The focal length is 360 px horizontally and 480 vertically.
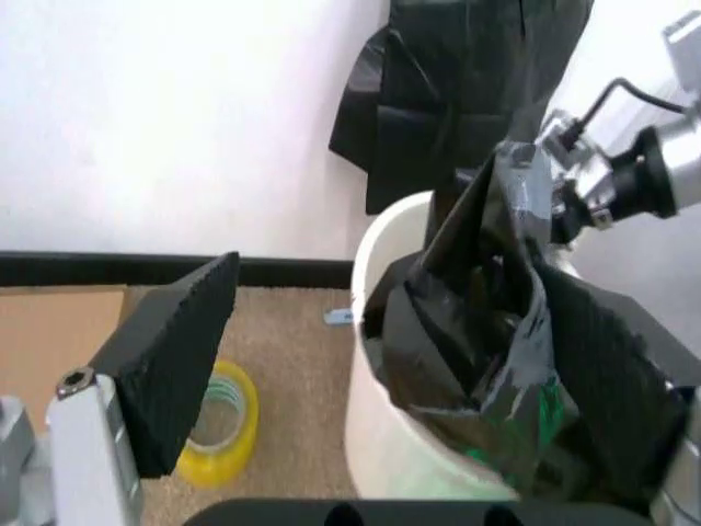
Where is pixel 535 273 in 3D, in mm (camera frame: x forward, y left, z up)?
(115, -60, -2)

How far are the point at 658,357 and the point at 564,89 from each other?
2.041ft

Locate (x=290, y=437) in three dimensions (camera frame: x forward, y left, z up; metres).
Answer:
(0.539, 0.090, -0.198)

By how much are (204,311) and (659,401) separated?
0.11m

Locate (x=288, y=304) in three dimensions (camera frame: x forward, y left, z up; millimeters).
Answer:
(673, 116, -55)

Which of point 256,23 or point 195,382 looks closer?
point 195,382

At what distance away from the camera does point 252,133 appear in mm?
530

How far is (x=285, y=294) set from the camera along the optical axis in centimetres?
68.1

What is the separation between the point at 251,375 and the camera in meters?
0.58

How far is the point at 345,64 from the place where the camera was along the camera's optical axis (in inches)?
19.86

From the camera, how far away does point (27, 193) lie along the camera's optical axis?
51.0 cm

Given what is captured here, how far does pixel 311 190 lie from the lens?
59.8cm

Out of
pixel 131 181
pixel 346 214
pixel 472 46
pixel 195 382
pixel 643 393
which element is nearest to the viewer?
pixel 643 393

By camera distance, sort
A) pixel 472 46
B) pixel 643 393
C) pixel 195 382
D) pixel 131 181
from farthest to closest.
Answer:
1. pixel 131 181
2. pixel 472 46
3. pixel 195 382
4. pixel 643 393

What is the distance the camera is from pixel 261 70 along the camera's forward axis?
0.49 meters

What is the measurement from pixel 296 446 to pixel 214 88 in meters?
0.41

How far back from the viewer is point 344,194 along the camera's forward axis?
615mm

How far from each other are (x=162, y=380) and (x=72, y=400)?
0.056 feet

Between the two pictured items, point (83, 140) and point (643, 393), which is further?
point (83, 140)

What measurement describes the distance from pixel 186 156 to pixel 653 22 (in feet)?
2.42

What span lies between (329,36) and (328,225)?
9.48 inches

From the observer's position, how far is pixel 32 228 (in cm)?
53.7

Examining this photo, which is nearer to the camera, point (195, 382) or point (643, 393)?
point (643, 393)
